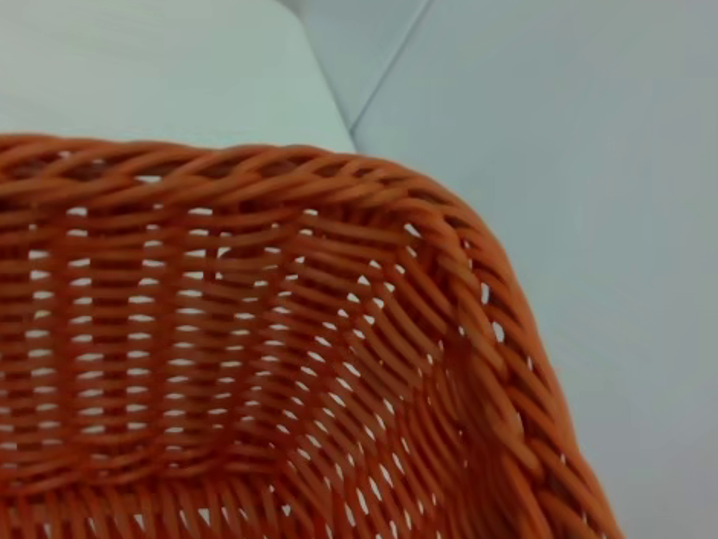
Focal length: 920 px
Query: Estimate, in the real 3D scene, the distance from the white table at (67, 49) to the point at (686, 455).
Result: 15.1 inches
Query: Where along the depth axis is the point at (511, 139), counting from the camera?
Result: 17.8 inches
Query: What's the z-distance of the point at (686, 455) from the camera?
Result: 12.3 inches
Query: What's the camera depth reading for the white table at (67, 49)?
Result: 20.2 inches
